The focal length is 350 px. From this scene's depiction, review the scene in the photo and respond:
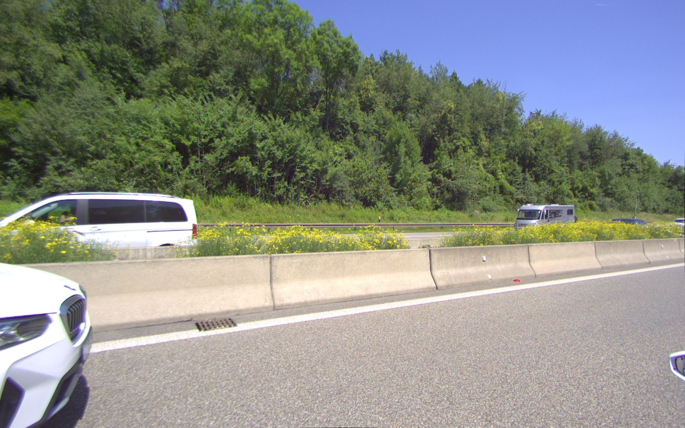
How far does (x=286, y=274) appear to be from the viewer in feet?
18.9

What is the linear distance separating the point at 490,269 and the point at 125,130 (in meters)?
31.3

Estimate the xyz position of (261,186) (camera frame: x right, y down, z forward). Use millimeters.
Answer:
(-7783, -2659, 32708)

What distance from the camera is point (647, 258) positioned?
1284 cm

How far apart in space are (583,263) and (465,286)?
560 cm

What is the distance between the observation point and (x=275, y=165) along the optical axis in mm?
33967

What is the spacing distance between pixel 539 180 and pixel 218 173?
48848mm

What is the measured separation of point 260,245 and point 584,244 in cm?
990

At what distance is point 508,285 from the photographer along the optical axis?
7.67m

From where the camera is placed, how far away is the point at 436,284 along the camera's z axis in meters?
7.30

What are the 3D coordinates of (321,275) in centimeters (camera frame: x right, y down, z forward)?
(-42, 100, 612)

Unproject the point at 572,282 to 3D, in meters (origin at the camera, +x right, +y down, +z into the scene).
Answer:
(5.21, 1.45, 8.04)

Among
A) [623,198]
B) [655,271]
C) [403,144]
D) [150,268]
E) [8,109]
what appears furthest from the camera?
[623,198]

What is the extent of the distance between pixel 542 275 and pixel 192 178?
1083 inches

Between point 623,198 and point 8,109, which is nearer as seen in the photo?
point 8,109

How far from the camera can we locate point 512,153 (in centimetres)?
6417

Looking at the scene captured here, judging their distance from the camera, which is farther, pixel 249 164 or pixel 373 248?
pixel 249 164

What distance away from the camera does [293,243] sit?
268 inches

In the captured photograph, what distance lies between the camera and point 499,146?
64.3 meters

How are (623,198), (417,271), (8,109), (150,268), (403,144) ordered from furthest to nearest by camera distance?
(623,198), (403,144), (8,109), (417,271), (150,268)

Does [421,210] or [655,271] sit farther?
[421,210]

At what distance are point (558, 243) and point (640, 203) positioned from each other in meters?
92.7

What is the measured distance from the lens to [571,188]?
68.5 m
